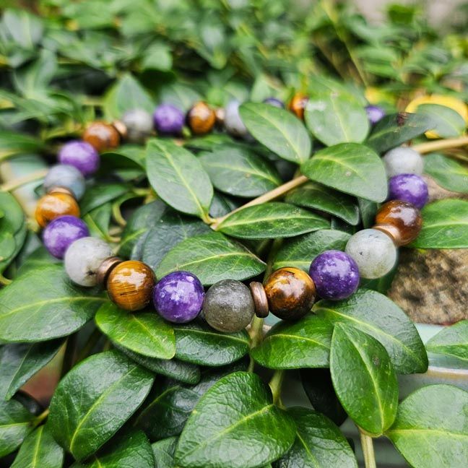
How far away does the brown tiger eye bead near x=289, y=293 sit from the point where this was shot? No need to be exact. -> It's about 11 cm away.
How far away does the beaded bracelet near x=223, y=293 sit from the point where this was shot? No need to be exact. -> It's about 11 cm away.
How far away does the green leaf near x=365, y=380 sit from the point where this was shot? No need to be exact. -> It's about 10 cm away.
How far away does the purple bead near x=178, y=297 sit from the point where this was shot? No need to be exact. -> It's about 11 cm away.
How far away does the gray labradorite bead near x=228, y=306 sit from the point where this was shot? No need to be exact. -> It's about 11 cm away.
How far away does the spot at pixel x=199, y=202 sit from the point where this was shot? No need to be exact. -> It's about 12 cm away.
